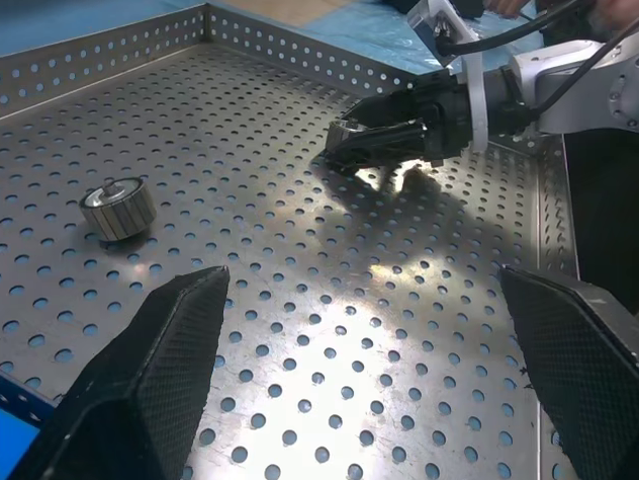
**Question:** Give me the range from the camera to the surface at 116,212. Measure in centimeters.
**Answer:** The camera is 21.5 cm from the surface at 116,212.

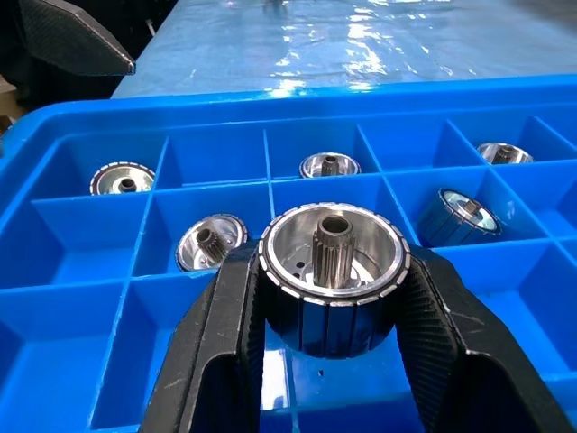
**Question:** Give me the range from the camera to the surface at 150,44. Measure in centimeters.
**Answer:** The camera is 47.6 cm from the surface at 150,44.

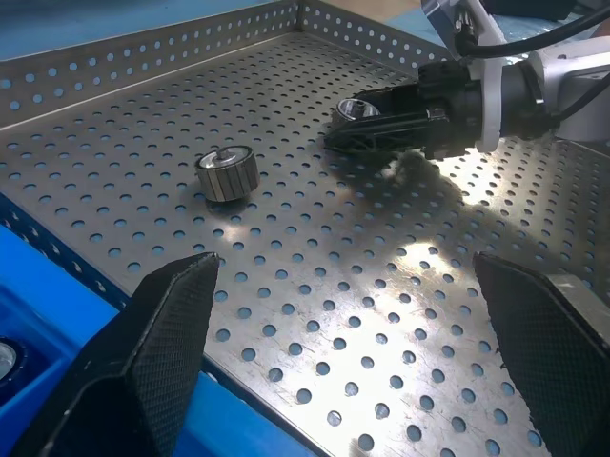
**Question:** Give me the range from the camera to the surface at 413,327. Measure in centimeters.
**Answer:** The camera is 19.7 cm from the surface at 413,327.

